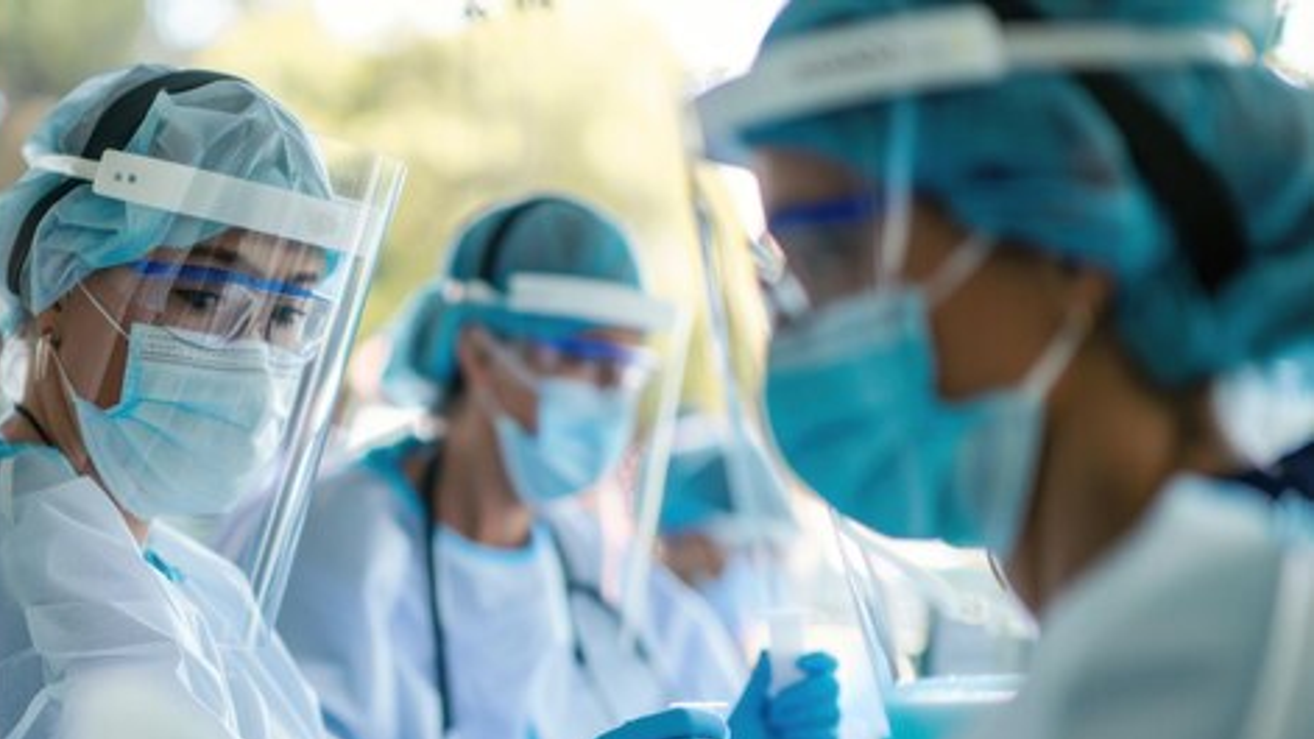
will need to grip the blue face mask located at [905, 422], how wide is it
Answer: Maybe 0.15 metres.
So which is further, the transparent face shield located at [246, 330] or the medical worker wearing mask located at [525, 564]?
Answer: The medical worker wearing mask is more distant.
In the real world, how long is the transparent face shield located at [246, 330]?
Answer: It's 0.28 metres long.
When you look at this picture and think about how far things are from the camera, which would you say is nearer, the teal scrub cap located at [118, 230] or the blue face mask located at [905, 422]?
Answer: The blue face mask, it seems.
